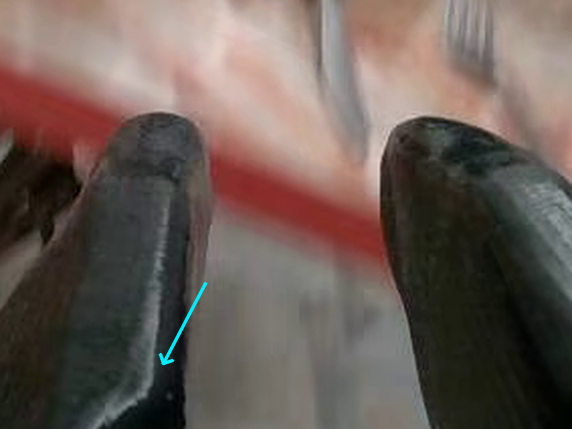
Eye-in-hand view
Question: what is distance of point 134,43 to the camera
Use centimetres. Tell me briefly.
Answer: The depth of point 134,43 is 21.0 centimeters.

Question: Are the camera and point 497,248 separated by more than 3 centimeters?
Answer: yes

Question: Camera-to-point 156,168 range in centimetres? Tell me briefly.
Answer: The camera is separated from point 156,168 by 7.9 centimeters.

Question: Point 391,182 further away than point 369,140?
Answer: no

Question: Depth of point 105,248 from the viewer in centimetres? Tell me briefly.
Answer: The range from the camera to point 105,248 is 6.4 centimeters.

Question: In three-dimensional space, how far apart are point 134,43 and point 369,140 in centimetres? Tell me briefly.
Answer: A straight line from point 134,43 to point 369,140 would be 7.0 centimeters long.

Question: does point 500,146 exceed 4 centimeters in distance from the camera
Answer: yes

